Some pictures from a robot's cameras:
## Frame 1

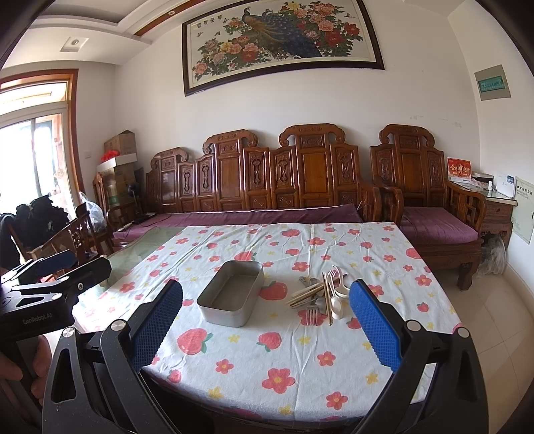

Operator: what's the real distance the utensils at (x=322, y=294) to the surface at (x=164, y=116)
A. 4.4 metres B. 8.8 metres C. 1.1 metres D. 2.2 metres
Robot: D
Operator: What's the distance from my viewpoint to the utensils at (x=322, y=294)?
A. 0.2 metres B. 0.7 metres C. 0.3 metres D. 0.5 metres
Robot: D
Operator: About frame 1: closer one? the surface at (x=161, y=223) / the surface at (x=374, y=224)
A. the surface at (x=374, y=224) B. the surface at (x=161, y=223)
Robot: A
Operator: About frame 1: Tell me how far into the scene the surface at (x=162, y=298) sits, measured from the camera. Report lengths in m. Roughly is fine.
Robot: 0.1 metres.
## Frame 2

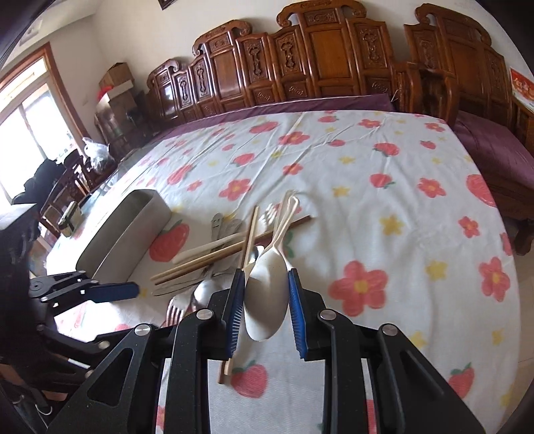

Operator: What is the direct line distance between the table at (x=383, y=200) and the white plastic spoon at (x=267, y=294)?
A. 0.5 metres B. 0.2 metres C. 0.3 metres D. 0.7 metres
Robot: B
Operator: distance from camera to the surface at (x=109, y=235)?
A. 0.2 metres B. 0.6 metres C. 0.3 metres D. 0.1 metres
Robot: C
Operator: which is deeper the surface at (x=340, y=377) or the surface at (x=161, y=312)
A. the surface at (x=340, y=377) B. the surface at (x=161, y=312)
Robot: B
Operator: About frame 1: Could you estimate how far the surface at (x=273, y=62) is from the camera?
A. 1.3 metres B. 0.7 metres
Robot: A
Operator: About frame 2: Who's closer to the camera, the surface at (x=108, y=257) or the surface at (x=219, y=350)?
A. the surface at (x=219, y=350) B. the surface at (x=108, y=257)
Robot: A
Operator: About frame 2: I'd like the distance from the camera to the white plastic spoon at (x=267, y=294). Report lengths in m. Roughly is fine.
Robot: 0.1 metres.
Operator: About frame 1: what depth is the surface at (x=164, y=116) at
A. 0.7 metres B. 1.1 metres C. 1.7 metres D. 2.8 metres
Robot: C
